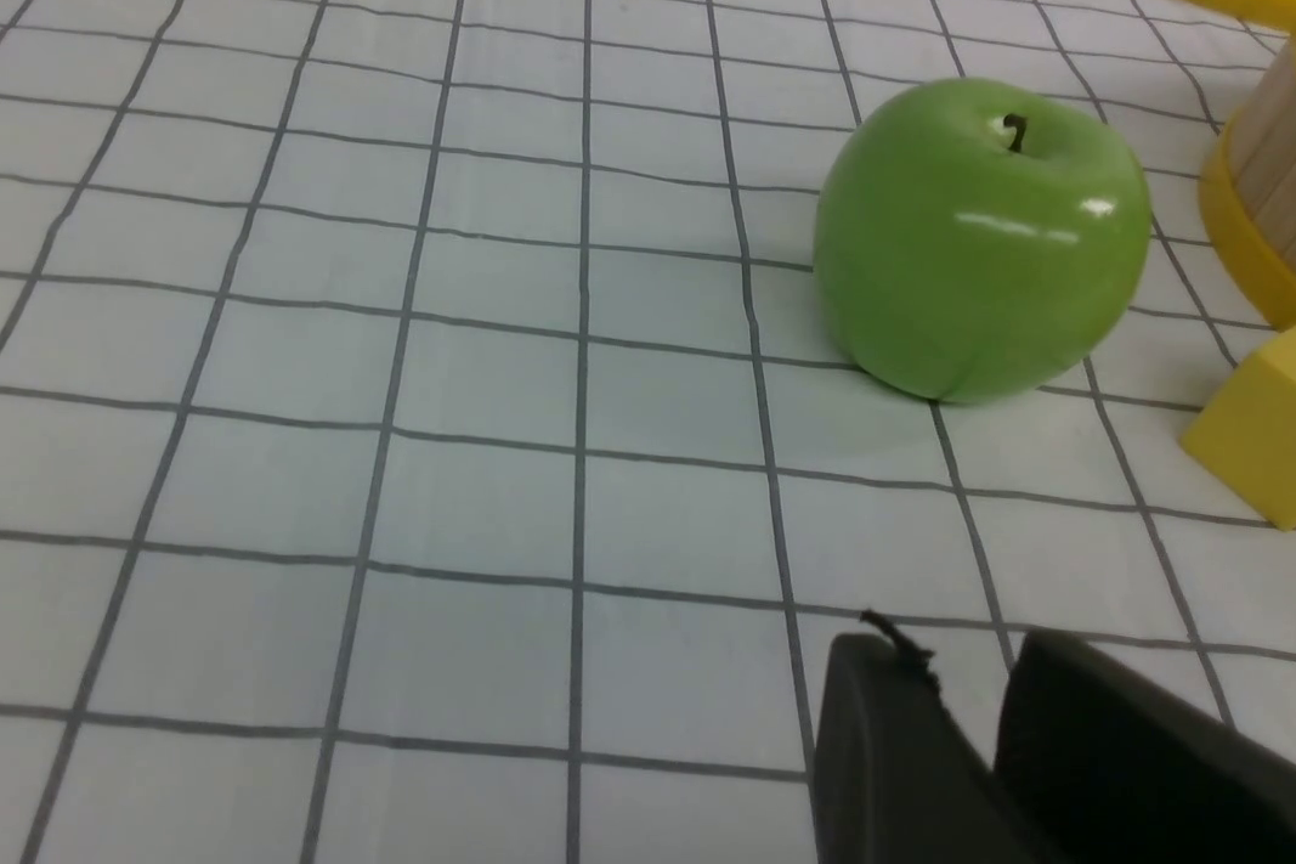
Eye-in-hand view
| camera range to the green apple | 25 cm. |
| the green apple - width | 8 cm. |
